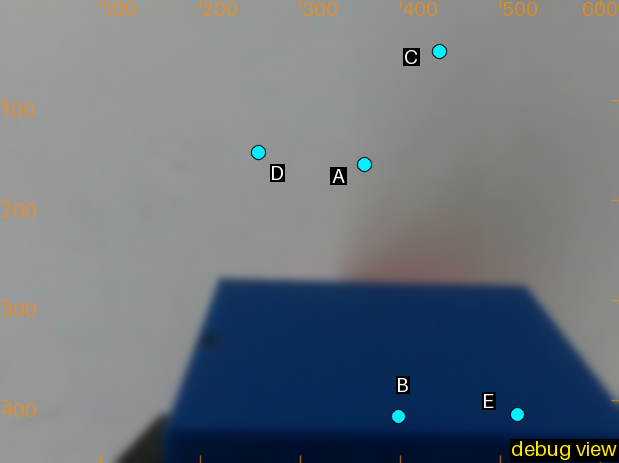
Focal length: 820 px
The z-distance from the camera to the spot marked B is 10 centimeters.
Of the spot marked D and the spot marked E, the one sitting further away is the spot marked D.
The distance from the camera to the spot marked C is 27 centimeters.
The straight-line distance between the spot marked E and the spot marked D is 18 centimeters.
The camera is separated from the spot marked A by 27 centimeters.
